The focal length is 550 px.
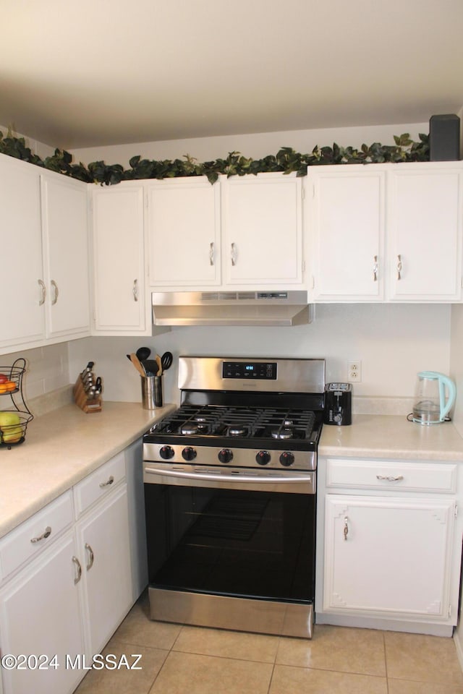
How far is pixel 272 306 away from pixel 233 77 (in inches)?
42.0

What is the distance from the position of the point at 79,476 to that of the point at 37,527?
30 centimetres

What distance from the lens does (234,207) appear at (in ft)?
9.18

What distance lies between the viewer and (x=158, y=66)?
85.8 inches

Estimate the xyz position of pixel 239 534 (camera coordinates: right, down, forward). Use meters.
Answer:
(0.04, 0.88, 2.59)

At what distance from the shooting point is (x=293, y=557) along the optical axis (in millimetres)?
2555

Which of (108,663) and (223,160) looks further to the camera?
(223,160)

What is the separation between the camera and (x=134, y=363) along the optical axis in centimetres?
324

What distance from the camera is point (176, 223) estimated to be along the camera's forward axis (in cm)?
288

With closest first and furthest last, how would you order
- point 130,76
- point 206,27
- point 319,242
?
point 206,27 < point 130,76 < point 319,242

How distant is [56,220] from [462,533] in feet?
7.80

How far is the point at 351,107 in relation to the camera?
2.68 m

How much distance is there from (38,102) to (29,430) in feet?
5.13

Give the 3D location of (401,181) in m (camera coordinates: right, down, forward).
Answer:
(0.81, -0.78, 2.62)

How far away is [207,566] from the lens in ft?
8.69

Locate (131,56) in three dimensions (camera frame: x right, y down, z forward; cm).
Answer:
(-38, -109, 208)

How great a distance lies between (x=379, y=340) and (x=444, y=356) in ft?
1.16

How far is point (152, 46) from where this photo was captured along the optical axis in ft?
6.56

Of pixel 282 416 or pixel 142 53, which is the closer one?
pixel 142 53

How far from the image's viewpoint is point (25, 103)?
8.30ft

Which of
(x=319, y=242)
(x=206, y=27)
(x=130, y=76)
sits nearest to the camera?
(x=206, y=27)

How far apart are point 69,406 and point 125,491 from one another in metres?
0.89
